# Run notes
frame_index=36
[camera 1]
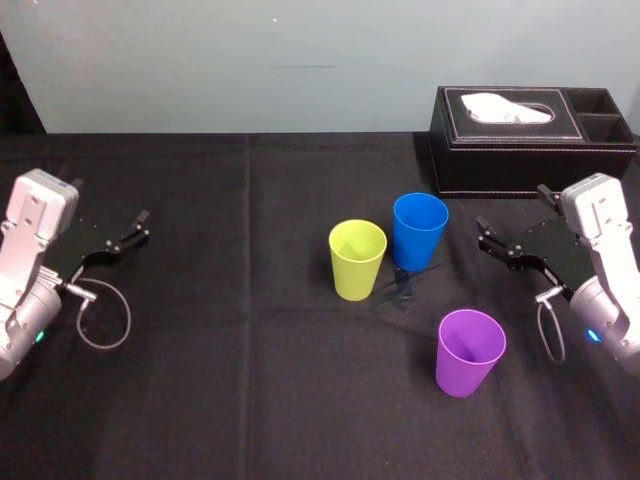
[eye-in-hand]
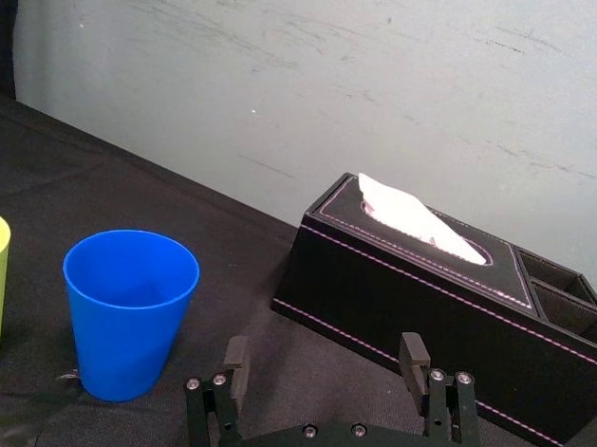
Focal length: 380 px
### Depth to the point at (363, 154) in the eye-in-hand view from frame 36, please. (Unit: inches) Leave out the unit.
25.7

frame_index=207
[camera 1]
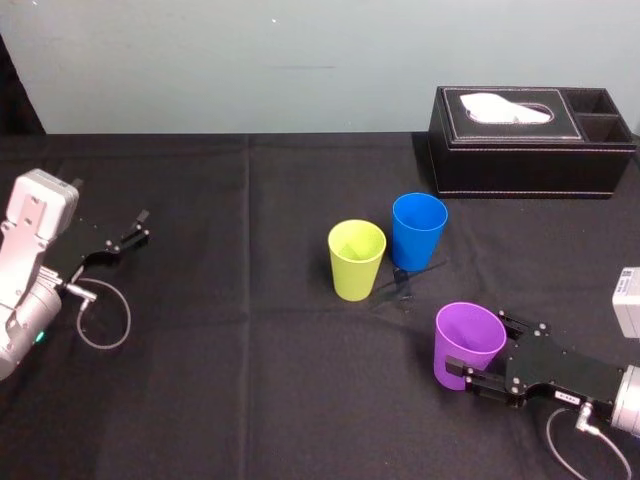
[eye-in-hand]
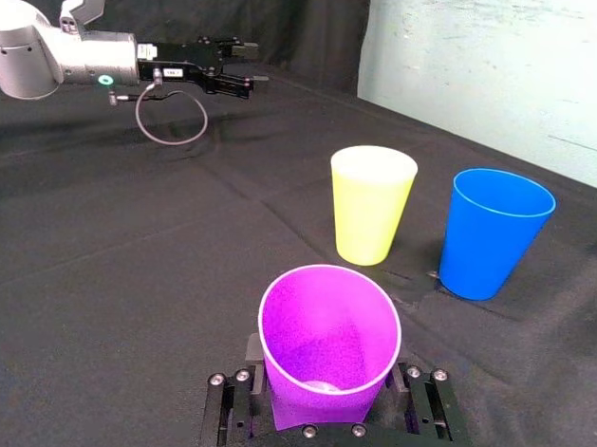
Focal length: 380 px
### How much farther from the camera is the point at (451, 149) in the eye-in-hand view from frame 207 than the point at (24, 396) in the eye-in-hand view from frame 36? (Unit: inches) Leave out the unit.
12.1

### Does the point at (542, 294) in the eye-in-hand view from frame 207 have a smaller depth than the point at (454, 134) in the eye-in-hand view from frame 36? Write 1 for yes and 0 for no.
1

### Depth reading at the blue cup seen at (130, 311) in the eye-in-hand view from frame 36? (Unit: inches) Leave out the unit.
6.5

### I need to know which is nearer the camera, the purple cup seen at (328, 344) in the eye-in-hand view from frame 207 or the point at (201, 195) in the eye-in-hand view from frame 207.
purple cup seen at (328, 344) in the eye-in-hand view from frame 207

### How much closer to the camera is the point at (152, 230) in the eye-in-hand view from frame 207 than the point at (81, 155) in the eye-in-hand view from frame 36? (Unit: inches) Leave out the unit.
3.8

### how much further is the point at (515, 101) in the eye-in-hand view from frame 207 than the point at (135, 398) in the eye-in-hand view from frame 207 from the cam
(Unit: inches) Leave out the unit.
20.2

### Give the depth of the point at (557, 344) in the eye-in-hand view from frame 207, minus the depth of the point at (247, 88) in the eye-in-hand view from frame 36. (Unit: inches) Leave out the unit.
-17.2

